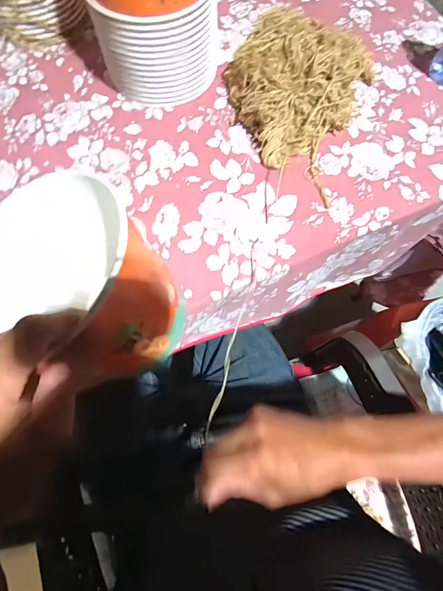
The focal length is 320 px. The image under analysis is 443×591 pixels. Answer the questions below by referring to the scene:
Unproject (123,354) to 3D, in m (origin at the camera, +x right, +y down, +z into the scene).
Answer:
(-0.079, 0.048, 0.259)

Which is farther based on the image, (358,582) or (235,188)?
(235,188)

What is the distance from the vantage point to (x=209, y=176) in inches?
17.32

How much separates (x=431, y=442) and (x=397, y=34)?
2.066 ft

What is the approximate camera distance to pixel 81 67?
1.639ft

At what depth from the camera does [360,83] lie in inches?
19.47

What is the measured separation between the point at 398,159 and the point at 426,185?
5.3cm

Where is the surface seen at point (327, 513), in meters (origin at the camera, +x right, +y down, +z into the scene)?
(0.100, 0.206, 0.301)

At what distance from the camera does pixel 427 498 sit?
0.454m

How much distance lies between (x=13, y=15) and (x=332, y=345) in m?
0.720

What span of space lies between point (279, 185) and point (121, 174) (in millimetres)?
216

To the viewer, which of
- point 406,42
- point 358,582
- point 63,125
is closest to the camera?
point 358,582

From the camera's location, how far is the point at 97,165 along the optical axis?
44.1 centimetres

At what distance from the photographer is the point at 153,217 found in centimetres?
41.9

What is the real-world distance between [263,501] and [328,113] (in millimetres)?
464

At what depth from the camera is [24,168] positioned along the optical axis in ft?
1.441

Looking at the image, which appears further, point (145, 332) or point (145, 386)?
point (145, 386)

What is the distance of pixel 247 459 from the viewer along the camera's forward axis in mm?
265

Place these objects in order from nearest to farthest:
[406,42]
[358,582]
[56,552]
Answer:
[358,582] < [56,552] < [406,42]

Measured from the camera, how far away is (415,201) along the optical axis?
0.427 meters

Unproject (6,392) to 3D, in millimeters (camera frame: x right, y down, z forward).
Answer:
(-107, 48, 158)

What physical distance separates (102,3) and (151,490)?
663mm

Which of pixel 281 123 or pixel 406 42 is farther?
pixel 406 42
